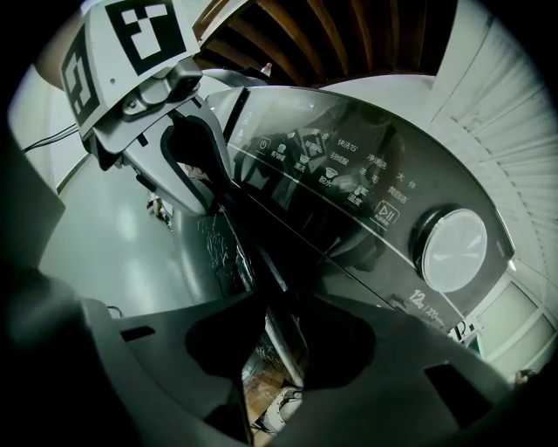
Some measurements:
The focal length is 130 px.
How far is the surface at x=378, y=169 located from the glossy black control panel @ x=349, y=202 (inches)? Just about 1.4 in.
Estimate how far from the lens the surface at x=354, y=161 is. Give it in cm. Looks like 9.4 cm.
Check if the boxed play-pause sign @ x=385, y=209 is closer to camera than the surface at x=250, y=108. Yes
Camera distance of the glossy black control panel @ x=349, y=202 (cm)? Estimated at 10.2 cm.
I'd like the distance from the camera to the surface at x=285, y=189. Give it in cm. About 13.4 cm.
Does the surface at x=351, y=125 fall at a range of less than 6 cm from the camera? No
